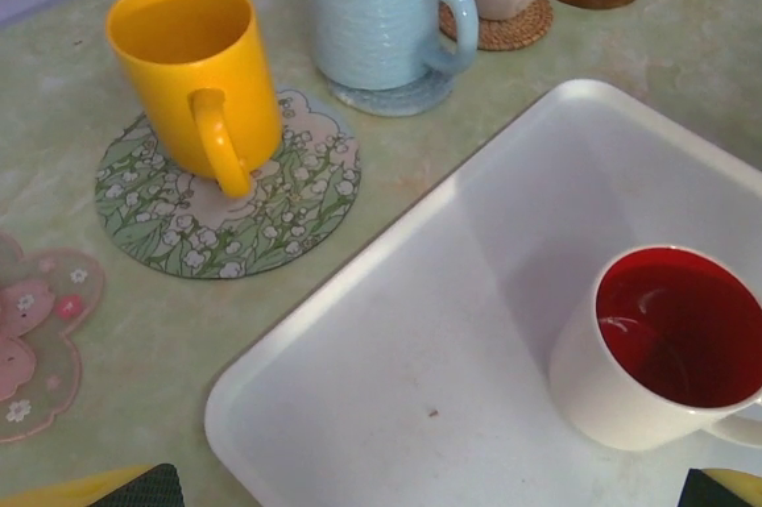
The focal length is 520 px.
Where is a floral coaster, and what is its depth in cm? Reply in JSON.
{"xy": [168, 216], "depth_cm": 34.0}
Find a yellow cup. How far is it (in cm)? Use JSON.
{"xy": [186, 38], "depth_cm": 32.9}
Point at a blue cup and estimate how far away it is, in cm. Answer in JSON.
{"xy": [373, 29], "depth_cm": 35.2}
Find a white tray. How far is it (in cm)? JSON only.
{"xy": [388, 423], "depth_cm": 28.2}
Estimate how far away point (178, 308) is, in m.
0.313
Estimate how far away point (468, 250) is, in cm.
33.8
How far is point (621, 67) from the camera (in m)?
0.435
